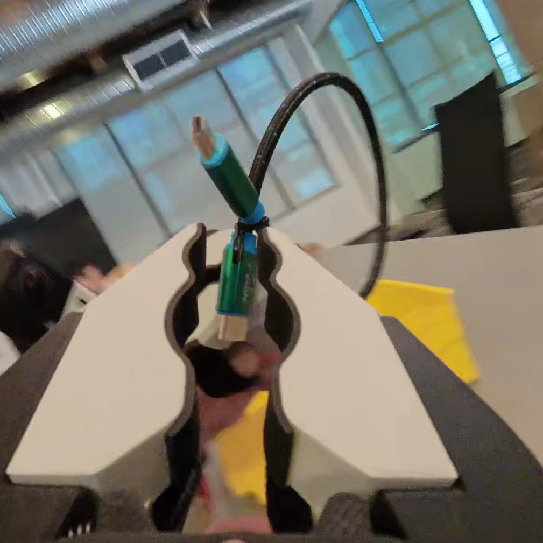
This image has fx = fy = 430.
Input: Distance from camera: which is greater, the spot at (540,450) or the spot at (239,189)? Reply in plain English.
Output: Between the spot at (239,189) and the spot at (540,450), the one that lies farther from the camera is the spot at (540,450).
Input: Guess how far the spot at (415,245) is from the lens. (in inches) Reply in plain English.
Output: From where the picture was taken, the spot at (415,245) is about 47.7 inches away.
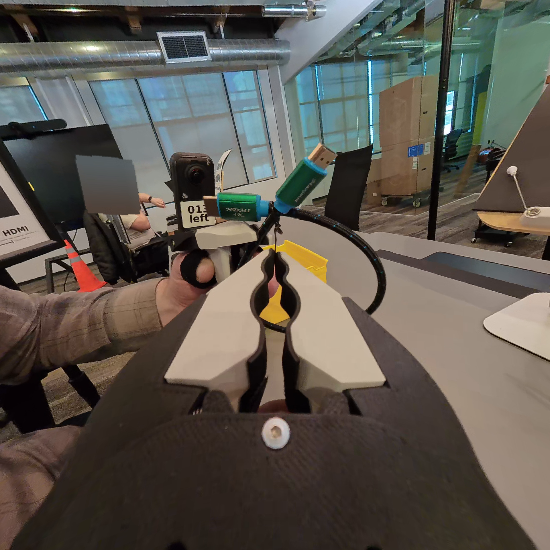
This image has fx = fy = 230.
Input: Distance from camera: which is greater, the spot at (205,60) or the spot at (488,465)? Reply in plain English.
Output: Between the spot at (488,465) and the spot at (205,60), the one that lies farther from the camera is the spot at (205,60).
Input: Guess how far the spot at (375,31) is from the lens. (in inches) Reply in plain English.
Output: From where the picture was taken, the spot at (375,31) is about 158.3 inches away.
